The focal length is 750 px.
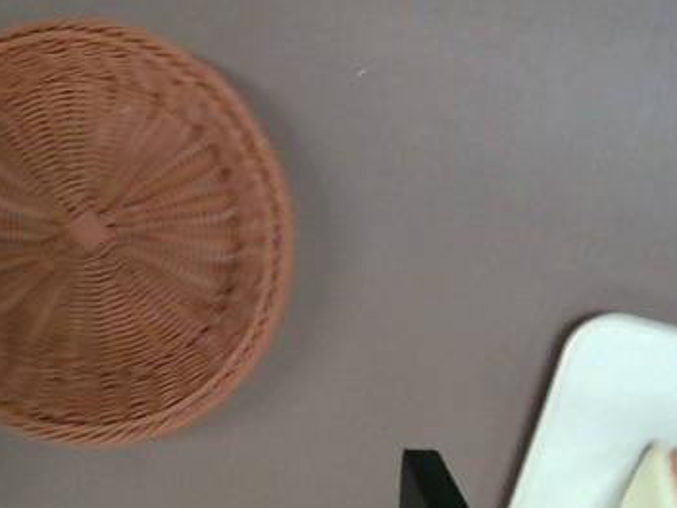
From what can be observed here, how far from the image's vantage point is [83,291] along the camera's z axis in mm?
530

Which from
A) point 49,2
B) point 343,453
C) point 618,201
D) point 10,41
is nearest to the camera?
point 10,41

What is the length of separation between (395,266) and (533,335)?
112 millimetres

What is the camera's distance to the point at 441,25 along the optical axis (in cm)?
51.3

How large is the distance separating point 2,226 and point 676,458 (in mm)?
521

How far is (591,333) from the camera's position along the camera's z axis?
55.9 cm

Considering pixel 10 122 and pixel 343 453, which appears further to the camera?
pixel 343 453

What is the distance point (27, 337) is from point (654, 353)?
457 mm

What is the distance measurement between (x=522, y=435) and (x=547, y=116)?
23.5 centimetres

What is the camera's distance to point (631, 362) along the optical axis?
567mm

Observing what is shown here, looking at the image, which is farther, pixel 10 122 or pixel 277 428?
pixel 277 428

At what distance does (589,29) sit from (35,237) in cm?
41.2

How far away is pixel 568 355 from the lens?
22.06 inches

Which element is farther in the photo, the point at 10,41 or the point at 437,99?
the point at 437,99

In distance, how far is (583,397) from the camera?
22.50 inches

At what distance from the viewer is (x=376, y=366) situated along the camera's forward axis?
22.28 inches

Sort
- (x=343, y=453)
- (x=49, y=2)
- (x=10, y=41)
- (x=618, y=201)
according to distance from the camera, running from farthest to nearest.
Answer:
(x=343, y=453) > (x=618, y=201) > (x=49, y=2) > (x=10, y=41)

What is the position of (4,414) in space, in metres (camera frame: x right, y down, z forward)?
(-0.237, 0.115, 0.510)

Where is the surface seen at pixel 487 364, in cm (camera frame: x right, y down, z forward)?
(10.7, 8.0, 56.8)

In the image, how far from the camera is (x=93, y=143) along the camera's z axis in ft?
1.662

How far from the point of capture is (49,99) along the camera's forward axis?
499mm

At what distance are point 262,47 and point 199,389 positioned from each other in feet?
0.788

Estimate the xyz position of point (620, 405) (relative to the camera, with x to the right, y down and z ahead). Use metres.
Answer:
(0.202, 0.109, 0.574)
